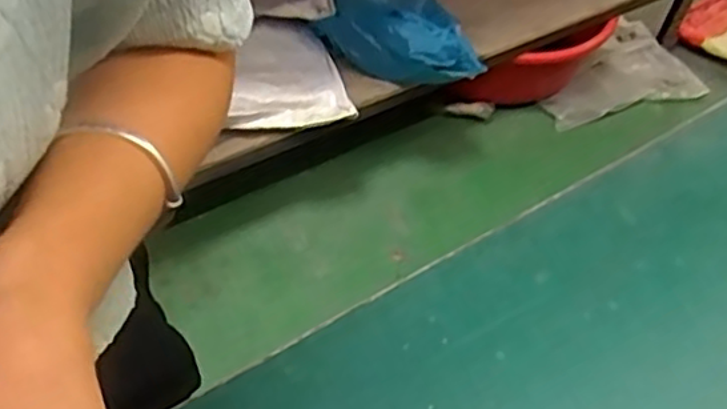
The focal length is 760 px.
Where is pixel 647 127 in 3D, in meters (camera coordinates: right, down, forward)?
(0.581, -0.155, 1.605)

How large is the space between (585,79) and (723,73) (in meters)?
0.328

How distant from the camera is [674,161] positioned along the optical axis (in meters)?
0.405

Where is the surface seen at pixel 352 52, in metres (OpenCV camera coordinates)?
(-0.020, -0.243, 1.245)

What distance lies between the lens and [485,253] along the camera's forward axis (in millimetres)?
346

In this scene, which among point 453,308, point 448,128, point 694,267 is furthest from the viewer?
point 448,128

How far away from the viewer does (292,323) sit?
1.195 m

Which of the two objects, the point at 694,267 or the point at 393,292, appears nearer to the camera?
the point at 393,292

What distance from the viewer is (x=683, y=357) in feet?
1.078

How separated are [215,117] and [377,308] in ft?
0.409

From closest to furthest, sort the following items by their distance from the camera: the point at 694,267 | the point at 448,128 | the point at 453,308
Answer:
1. the point at 453,308
2. the point at 694,267
3. the point at 448,128

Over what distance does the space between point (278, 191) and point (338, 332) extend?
104.3 cm

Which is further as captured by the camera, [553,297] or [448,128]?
[448,128]

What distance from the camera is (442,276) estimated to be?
1.089ft

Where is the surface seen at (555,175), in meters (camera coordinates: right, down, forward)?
(0.365, -0.053, 1.475)

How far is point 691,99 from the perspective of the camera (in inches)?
64.95

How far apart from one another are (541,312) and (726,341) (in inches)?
3.32

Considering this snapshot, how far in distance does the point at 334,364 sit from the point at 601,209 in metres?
0.159

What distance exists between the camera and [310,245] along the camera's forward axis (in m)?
1.265

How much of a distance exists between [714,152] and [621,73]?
54.54 inches

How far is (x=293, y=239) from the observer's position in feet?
4.137

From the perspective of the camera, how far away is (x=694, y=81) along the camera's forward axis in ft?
5.451

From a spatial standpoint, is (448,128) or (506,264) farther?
(448,128)
